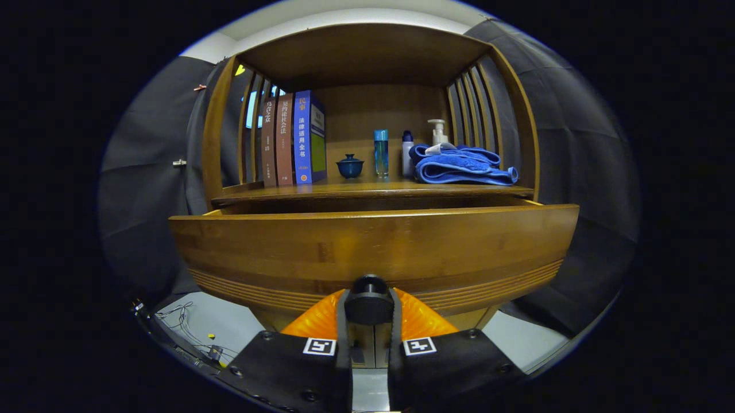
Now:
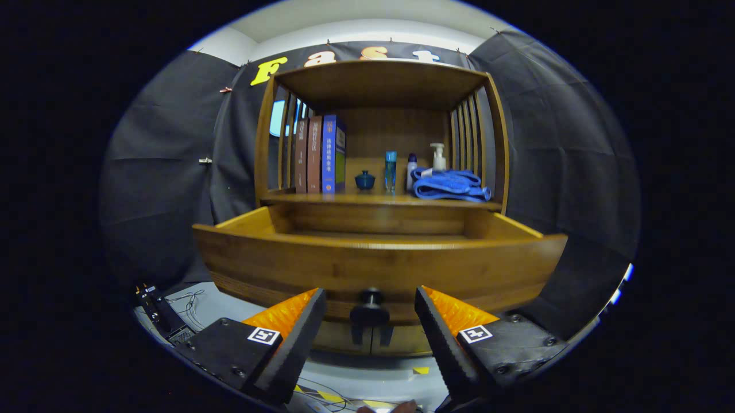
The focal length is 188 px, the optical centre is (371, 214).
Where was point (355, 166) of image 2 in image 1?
[337, 150]
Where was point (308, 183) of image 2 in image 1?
[278, 174]
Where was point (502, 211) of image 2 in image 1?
[534, 197]
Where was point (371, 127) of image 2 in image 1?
[355, 105]
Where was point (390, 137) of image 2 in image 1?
[378, 116]
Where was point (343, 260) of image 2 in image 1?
moved
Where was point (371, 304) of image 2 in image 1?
moved
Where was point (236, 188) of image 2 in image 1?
hidden
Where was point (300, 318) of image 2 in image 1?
on the gripper
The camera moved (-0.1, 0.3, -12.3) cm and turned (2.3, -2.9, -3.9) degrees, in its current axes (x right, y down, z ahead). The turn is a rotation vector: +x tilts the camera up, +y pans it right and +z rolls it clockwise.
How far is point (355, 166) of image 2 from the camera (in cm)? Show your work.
In image 1: (337, 150)
Lens distortion: too large to triangulate
Depth ≈ 66.5 cm
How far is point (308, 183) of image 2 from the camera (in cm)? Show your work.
In image 1: (278, 174)
Lens distortion: too large to triangulate
Depth ≈ 53.1 cm
